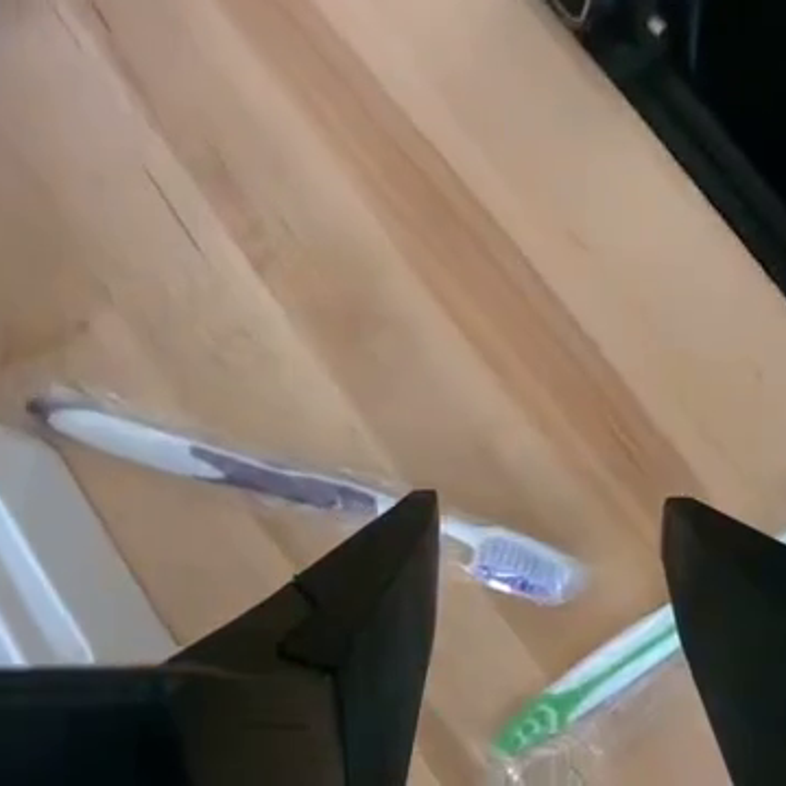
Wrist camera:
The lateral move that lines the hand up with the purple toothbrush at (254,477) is 86 millimetres to the left.
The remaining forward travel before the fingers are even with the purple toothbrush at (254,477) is 109 millimetres.
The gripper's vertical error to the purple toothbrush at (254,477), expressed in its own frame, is 46 millimetres down.
